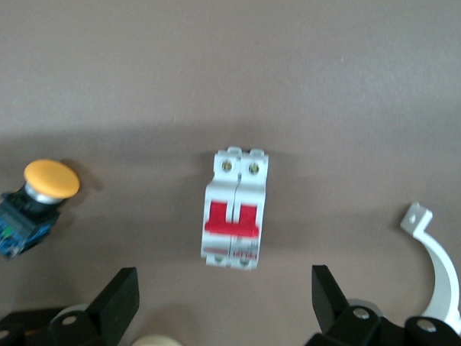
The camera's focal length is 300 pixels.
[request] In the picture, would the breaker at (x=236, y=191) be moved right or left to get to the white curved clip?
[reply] right
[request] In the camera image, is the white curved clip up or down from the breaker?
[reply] down
